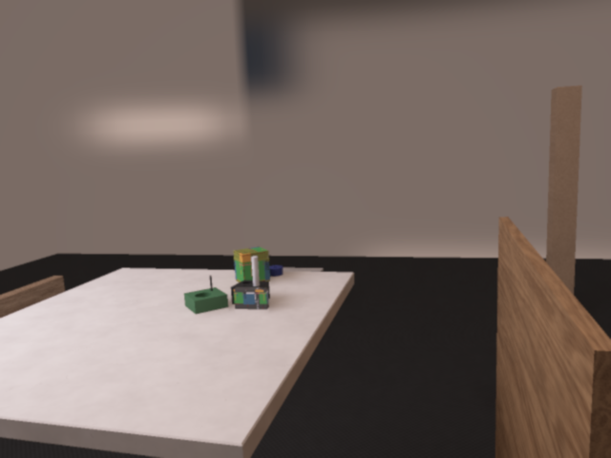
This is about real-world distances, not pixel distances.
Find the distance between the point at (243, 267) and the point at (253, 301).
About 18 cm.

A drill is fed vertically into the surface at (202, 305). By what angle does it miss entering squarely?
About 90°.

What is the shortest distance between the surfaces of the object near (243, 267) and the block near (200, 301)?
About 10 cm.

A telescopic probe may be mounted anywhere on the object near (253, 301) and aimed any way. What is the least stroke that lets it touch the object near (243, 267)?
About 15 cm.

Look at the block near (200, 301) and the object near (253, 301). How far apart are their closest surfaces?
About 2 cm.

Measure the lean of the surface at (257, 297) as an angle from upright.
About 0°.

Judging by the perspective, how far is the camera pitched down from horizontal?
About 10°.

